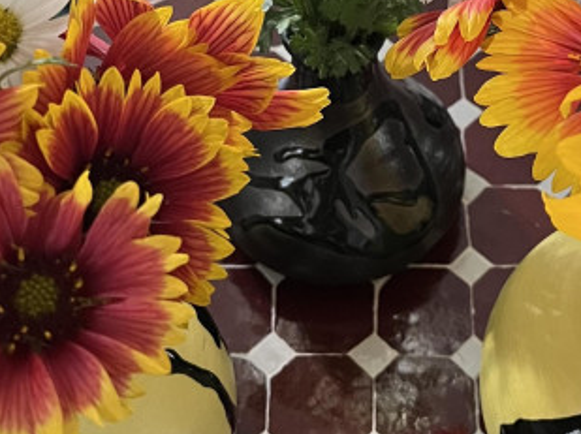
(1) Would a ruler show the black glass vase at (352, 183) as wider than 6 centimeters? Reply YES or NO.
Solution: YES.
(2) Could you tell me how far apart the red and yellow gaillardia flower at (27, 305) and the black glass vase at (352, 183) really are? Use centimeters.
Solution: 21.3 centimeters
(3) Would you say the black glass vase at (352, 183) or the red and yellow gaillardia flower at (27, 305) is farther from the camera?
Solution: Looks like the black glass vase.
